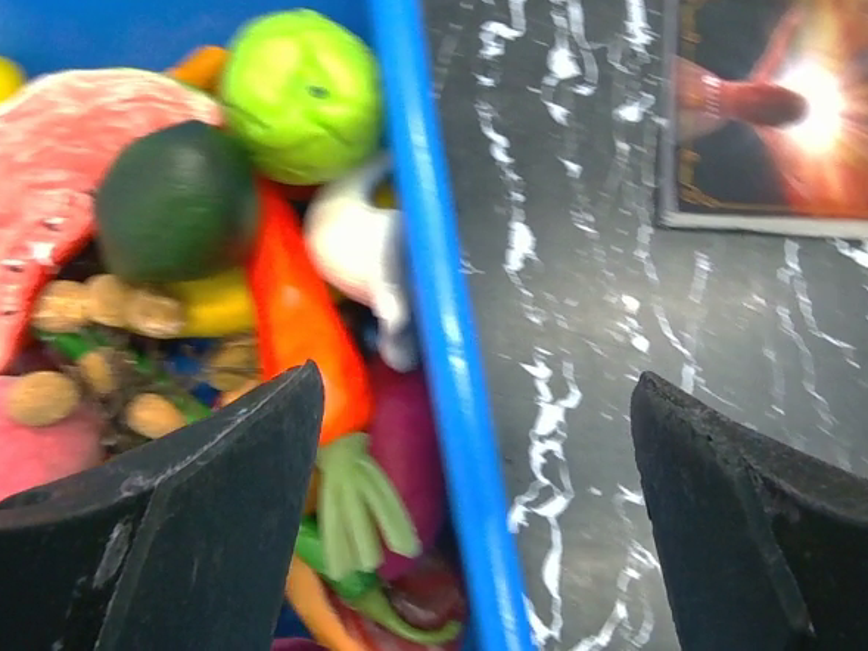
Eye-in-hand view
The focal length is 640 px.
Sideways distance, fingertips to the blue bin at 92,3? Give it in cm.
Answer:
left by 17
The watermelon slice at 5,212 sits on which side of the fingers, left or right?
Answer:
left
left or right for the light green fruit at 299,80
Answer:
left
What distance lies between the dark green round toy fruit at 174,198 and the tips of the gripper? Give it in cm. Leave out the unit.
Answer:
14
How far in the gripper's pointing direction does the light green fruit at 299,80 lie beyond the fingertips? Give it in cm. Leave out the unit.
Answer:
12
